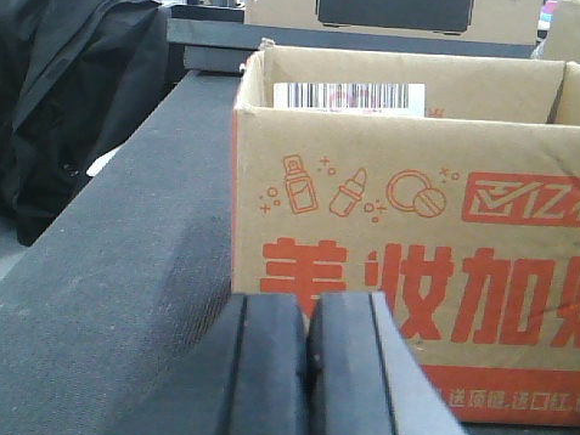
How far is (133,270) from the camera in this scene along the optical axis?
1.399 feet

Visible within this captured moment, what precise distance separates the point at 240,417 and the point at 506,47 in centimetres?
94.1

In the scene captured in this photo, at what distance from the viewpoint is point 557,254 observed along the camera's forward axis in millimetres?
271

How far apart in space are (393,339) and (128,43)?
1038 millimetres

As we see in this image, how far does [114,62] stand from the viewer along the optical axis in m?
1.041

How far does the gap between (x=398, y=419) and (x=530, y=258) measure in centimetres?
22.1

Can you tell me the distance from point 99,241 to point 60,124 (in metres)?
0.683

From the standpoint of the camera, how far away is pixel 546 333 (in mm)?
291

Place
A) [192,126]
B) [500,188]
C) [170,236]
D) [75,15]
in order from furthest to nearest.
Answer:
[75,15] > [192,126] > [170,236] > [500,188]

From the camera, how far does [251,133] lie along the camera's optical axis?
9.86 inches

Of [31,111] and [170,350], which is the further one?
[31,111]

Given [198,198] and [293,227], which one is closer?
[293,227]

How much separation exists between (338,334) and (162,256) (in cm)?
36.9

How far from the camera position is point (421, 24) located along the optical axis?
902mm

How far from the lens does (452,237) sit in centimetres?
26.8

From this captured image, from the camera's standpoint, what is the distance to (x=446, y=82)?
15.63 inches

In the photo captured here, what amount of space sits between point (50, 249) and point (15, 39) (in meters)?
0.713

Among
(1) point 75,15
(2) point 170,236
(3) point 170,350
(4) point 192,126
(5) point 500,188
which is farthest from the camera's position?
(1) point 75,15

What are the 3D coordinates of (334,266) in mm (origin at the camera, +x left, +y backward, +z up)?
(-21, -277, -22)

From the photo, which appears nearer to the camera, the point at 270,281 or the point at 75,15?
the point at 270,281

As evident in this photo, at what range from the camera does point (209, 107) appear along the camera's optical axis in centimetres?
78.6

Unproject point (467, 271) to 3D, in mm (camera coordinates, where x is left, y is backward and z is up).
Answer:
(-81, -276, -24)

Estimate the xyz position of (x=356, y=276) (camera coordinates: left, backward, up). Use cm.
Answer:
(-3.1, -27.8, -2.7)
